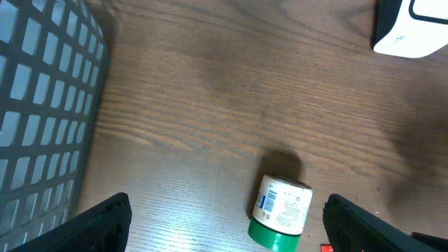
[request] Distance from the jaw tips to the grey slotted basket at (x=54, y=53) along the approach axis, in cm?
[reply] 14.0
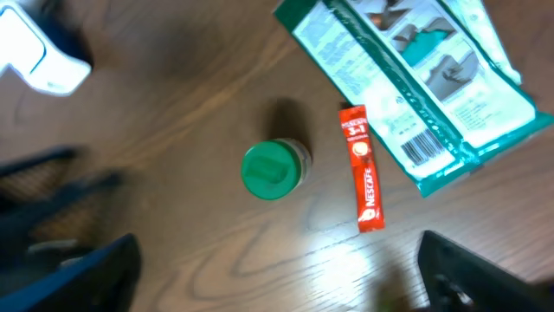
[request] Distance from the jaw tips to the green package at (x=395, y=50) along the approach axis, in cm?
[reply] 25.2
